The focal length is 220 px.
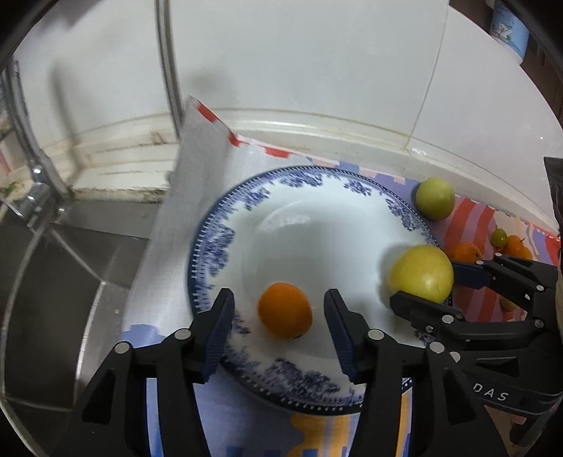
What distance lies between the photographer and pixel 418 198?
202 millimetres

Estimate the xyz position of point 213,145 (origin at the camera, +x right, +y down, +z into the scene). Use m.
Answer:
(-0.054, -0.077, 0.160)

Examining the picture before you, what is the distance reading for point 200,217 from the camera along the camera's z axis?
0.17m

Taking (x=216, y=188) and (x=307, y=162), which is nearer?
(x=216, y=188)

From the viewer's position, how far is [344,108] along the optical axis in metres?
0.19

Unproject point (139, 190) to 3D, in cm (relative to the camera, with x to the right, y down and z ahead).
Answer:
(-16.5, -5.8, 21.4)

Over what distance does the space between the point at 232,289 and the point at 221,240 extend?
0.131 feet

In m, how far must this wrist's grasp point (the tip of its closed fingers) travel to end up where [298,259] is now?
0.04

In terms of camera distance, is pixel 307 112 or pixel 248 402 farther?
pixel 307 112

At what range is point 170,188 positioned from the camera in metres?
0.12

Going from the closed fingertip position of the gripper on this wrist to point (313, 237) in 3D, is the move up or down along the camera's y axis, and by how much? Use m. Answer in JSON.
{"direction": "up", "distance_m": 0.036}

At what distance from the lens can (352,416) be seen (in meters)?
0.10

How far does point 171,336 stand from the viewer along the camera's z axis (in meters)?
0.07

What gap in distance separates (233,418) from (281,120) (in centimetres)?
26.2

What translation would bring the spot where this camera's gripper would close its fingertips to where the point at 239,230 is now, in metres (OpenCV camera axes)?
(-0.031, -0.042, 0.039)

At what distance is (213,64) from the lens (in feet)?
0.51

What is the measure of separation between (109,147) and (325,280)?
1.084 feet

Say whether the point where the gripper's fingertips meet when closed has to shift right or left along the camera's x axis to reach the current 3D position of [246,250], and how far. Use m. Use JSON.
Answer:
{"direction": "left", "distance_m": 0.025}

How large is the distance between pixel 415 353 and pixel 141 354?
0.351 ft

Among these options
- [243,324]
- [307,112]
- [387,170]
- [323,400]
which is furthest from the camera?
[387,170]

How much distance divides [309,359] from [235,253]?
0.09 m

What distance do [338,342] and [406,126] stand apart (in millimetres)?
233

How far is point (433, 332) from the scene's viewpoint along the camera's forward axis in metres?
0.09

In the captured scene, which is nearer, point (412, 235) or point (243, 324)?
point (243, 324)

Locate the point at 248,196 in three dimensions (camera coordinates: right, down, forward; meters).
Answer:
(-0.027, -0.037, 0.188)

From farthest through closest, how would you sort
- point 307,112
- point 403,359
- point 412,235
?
1. point 307,112
2. point 412,235
3. point 403,359

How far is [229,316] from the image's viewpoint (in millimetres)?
104
